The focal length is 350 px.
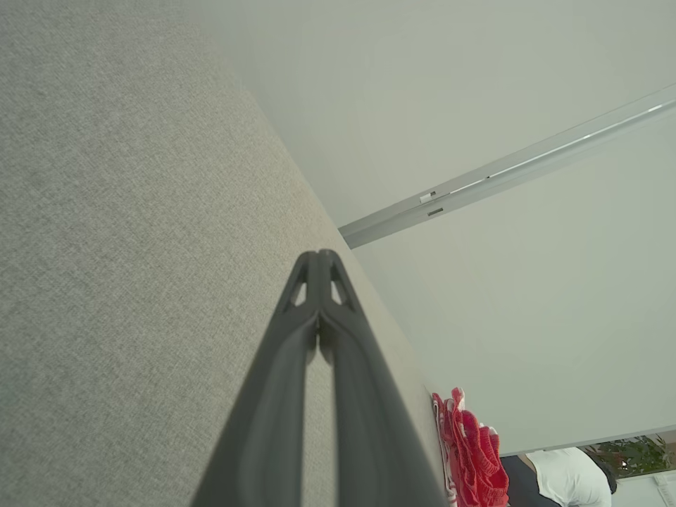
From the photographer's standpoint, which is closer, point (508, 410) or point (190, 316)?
point (190, 316)

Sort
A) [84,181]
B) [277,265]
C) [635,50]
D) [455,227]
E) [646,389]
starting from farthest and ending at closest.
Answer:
[646,389]
[455,227]
[635,50]
[277,265]
[84,181]

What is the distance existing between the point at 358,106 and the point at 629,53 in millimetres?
472

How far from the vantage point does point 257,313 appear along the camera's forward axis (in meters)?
0.262

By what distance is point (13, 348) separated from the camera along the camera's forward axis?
0.408 ft

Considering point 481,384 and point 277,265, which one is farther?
point 481,384

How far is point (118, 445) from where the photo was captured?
0.151 meters

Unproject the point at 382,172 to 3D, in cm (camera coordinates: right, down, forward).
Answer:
(9.9, -18.3, 77.8)

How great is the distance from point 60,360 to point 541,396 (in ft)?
4.305

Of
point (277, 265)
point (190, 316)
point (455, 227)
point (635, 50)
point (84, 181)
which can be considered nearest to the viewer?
point (84, 181)

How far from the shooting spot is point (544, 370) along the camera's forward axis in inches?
42.13

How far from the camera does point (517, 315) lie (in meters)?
0.970

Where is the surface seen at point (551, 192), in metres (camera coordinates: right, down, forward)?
(0.456, -0.131, 0.774)

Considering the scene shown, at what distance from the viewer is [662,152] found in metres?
0.697

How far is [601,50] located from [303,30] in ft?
1.730

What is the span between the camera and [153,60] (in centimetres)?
26.0

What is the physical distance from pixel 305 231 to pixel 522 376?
39.39 inches

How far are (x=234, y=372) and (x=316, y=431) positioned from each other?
0.099 metres

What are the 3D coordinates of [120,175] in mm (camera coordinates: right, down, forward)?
(-131, -47, 193)

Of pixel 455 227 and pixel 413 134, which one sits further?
pixel 455 227

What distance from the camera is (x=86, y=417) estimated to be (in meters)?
0.141

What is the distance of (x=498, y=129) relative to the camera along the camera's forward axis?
70.9cm

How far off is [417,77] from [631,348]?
915 millimetres
